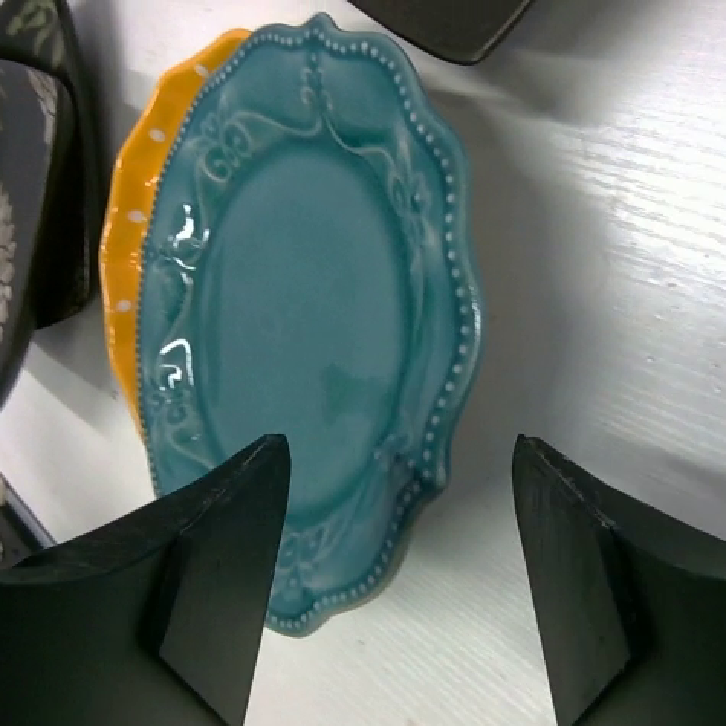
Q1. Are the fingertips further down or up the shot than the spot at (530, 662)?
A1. up

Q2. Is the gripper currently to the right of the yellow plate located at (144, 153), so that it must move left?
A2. yes

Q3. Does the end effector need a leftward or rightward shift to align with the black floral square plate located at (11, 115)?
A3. left

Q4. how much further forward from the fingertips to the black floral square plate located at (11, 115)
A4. ~0.277 m

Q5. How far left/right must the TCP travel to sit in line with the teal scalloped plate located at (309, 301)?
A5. 0.033 m to the left

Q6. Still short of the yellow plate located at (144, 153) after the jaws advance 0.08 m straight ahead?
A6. yes

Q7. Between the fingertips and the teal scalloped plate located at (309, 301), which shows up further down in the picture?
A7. the fingertips

